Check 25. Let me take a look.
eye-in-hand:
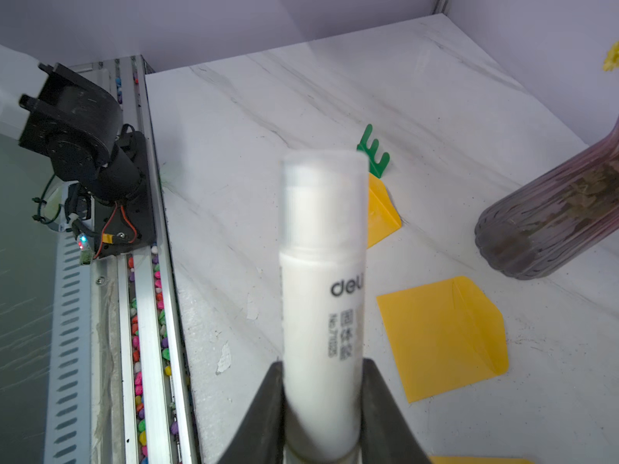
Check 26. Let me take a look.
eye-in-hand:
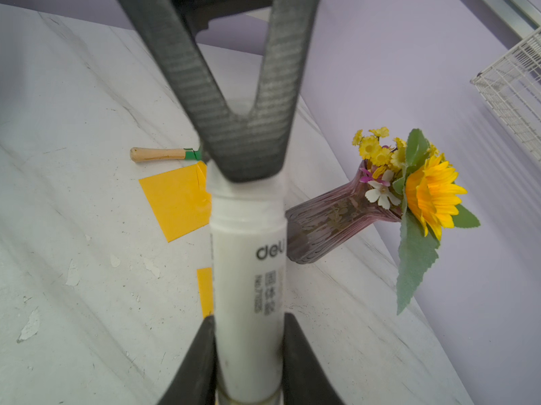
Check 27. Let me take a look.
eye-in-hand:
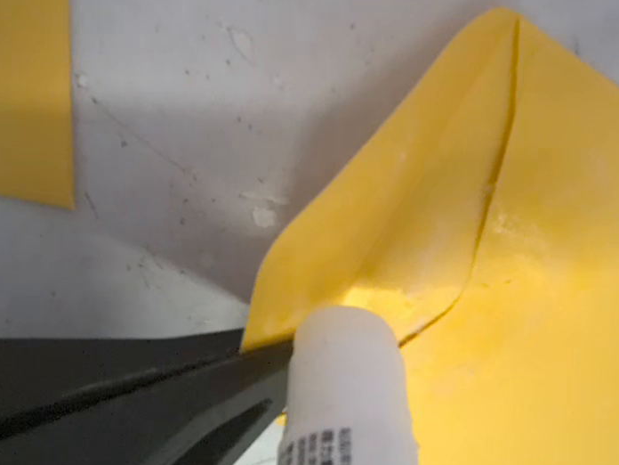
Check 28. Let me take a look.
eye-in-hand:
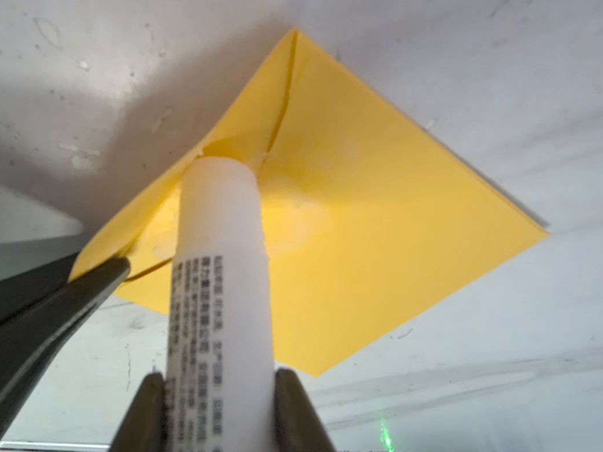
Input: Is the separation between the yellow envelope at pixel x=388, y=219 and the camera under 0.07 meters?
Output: No
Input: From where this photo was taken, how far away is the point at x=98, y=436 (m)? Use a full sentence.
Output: The range from the camera to the point at x=98, y=436 is 0.229 meters.
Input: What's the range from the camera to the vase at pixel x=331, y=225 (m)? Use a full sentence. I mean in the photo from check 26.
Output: Looking through the camera, the vase at pixel x=331, y=225 is about 0.358 meters away.
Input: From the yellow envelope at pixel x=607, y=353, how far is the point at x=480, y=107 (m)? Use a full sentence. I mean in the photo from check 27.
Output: Taking depth into account, the yellow envelope at pixel x=607, y=353 and the point at x=480, y=107 are 0.068 meters apart.
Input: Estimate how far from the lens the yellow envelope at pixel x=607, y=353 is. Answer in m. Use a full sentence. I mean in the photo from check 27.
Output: Measured from the camera, the yellow envelope at pixel x=607, y=353 is 0.145 meters away.
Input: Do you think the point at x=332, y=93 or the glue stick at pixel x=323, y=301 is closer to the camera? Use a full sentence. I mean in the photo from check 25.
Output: In the depth comparison of the point at x=332, y=93 and the glue stick at pixel x=323, y=301, the closer one is the glue stick at pixel x=323, y=301.
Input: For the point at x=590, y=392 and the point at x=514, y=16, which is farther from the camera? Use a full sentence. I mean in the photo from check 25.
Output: For the point at x=590, y=392 versus the point at x=514, y=16, the deeper object is the point at x=514, y=16.
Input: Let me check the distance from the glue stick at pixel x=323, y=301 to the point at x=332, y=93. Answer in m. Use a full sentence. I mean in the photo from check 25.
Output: Measured in 3D, the distance from the glue stick at pixel x=323, y=301 to the point at x=332, y=93 is 0.508 meters.
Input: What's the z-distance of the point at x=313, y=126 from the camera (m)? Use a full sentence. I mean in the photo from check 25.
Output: The point at x=313, y=126 appears at a camera distance of 0.459 meters.
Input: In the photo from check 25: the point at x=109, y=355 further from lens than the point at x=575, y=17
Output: No
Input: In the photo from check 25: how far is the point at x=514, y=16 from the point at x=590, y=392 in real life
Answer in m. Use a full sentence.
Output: The straight-line distance between the point at x=590, y=392 and the point at x=514, y=16 is 0.637 meters.
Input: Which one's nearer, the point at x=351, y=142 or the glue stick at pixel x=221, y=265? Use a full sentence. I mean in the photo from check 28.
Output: Measured from the camera, the closer of the point at x=351, y=142 and the glue stick at pixel x=221, y=265 is the glue stick at pixel x=221, y=265.
